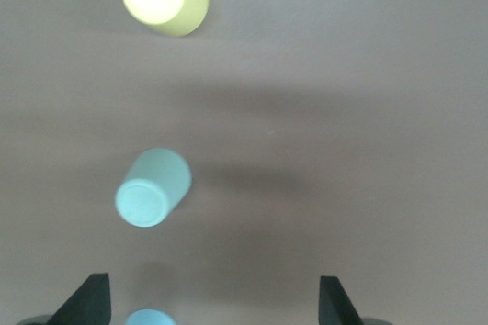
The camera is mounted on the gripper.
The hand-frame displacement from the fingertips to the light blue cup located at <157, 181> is 7.6 cm to the left, 0.7 cm up and 21.2 cm forward.
